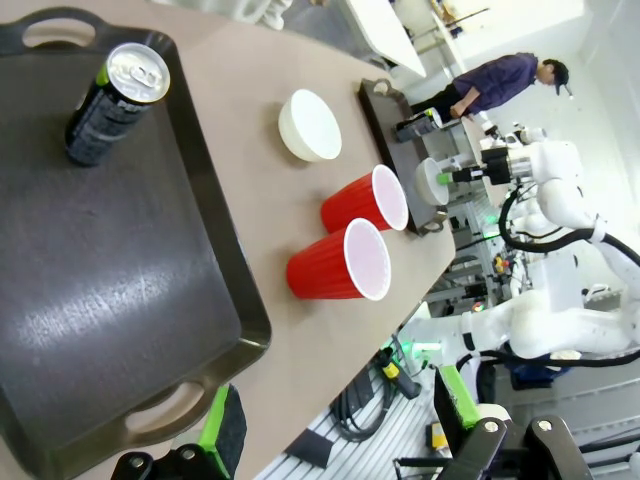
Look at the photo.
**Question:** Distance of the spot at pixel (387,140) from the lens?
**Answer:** 79.2 centimeters.

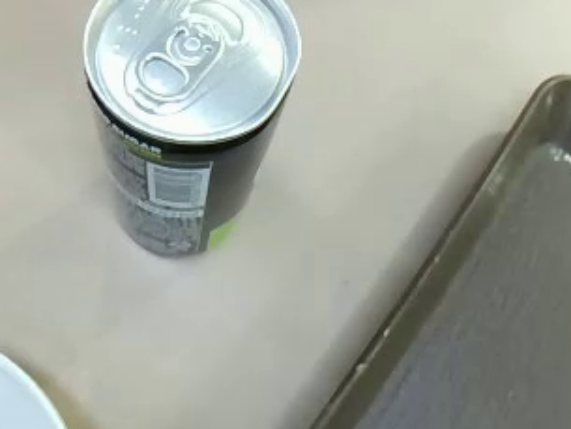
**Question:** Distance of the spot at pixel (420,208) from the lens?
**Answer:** 28.0 centimeters.

